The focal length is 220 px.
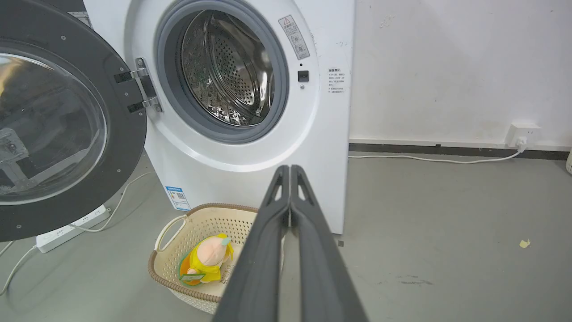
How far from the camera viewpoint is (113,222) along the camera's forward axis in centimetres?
84.2

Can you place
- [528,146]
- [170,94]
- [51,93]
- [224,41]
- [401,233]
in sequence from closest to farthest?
1. [51,93]
2. [170,94]
3. [401,233]
4. [224,41]
5. [528,146]

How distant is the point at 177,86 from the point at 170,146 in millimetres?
174

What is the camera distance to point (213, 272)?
1.721 ft

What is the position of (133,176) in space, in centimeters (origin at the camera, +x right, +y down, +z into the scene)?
(-77.5, 9.5, 111.9)

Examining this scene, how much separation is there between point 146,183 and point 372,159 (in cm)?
109.0

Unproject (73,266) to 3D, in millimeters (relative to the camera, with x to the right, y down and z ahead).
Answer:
(-686, 355, 683)

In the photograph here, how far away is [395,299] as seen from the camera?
513 mm

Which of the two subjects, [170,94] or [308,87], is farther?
[170,94]

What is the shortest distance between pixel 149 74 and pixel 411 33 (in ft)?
2.884

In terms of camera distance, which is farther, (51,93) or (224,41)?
(224,41)

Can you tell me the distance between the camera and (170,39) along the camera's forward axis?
510mm

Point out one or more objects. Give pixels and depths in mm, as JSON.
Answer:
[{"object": "door", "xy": [58, 130], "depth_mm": 413}, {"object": "white power strip", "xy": [71, 231], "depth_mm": 792}]

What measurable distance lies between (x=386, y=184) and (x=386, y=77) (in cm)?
43.4

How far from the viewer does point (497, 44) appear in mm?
729

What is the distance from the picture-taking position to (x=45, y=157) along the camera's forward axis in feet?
1.335

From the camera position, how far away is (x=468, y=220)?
0.677 meters

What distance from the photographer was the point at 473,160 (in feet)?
3.034
